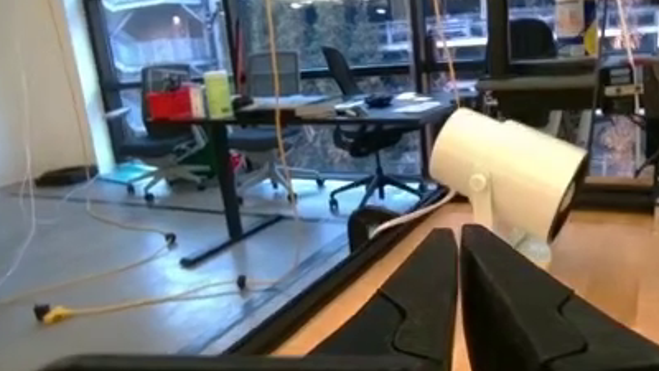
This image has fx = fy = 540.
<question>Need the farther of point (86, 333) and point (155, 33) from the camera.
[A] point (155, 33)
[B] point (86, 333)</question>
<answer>[A]</answer>
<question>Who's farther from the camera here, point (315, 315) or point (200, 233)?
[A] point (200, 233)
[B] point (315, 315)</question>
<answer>[A]</answer>
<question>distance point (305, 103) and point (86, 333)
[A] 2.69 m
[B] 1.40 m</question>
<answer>[B]</answer>
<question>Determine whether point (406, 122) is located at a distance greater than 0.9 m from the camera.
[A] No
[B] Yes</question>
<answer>[B]</answer>
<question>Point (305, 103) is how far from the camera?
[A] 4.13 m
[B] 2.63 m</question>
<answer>[B]</answer>
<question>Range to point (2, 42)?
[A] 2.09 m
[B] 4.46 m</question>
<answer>[B]</answer>
